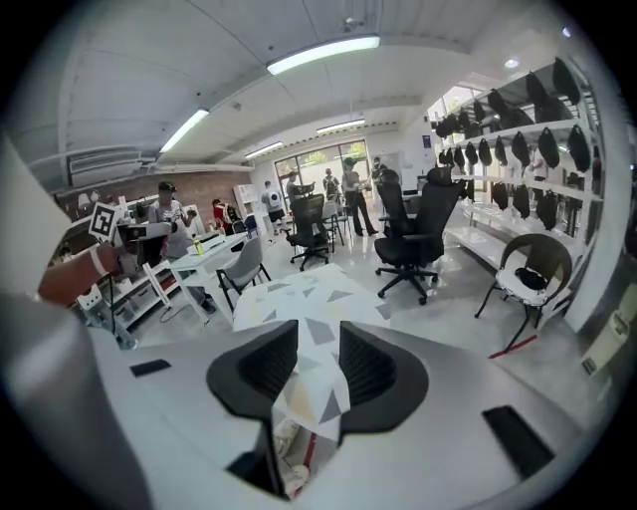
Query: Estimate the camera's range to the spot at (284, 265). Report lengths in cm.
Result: 248.6 centimeters
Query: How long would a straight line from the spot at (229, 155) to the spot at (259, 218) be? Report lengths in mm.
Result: 2229 millimeters
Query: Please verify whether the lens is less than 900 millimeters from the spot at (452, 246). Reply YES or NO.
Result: NO
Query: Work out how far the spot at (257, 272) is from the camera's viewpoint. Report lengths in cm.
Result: 145.9 centimeters
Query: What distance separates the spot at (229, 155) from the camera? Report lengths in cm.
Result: 347.1 centimeters
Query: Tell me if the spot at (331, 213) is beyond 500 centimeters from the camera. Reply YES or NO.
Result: NO
